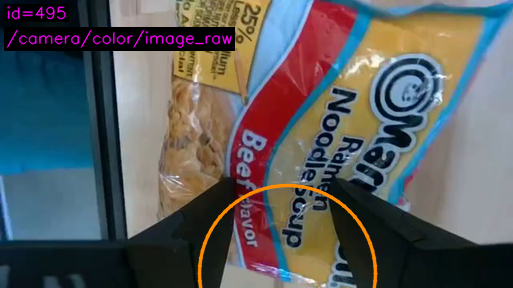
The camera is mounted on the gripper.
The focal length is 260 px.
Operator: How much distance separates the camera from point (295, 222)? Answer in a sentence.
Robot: It's about 10.2 cm away.
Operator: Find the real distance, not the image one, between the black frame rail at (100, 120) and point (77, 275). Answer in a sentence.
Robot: The distance is about 15.5 cm.
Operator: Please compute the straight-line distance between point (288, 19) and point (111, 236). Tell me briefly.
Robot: About 17.8 cm, straight-line.
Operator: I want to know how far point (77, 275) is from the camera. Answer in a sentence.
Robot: The camera is 3.7 cm from point (77, 275).
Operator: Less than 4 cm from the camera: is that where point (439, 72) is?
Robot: no
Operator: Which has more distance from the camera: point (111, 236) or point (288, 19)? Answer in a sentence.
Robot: That's point (111, 236).
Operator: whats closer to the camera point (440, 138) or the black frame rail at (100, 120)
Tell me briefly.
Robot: Point (440, 138).
